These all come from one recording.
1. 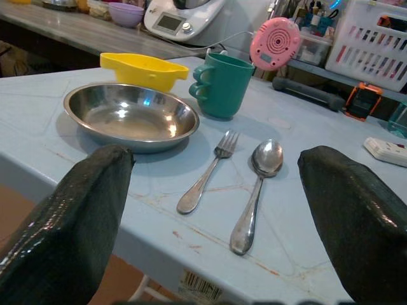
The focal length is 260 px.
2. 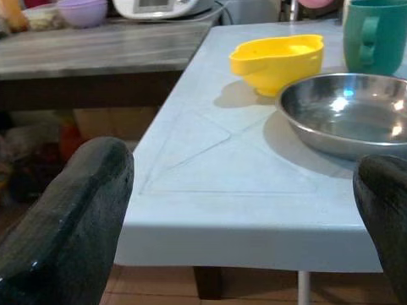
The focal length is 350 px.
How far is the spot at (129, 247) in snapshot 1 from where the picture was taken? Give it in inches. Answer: The spot at (129, 247) in snapshot 1 is at a depth of 7.9 inches.
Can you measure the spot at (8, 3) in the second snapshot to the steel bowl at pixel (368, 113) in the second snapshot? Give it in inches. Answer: The 3D distance between the spot at (8, 3) in the second snapshot and the steel bowl at pixel (368, 113) in the second snapshot comes to 41.9 inches.
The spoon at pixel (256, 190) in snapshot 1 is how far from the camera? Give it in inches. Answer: Measured from the camera, the spoon at pixel (256, 190) in snapshot 1 is 10.9 inches away.
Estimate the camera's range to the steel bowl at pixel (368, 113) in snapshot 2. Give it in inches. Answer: From where the picture was taken, the steel bowl at pixel (368, 113) in snapshot 2 is about 13.4 inches away.
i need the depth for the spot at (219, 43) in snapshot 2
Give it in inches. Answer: The image puts the spot at (219, 43) in snapshot 2 at a depth of 27.4 inches.
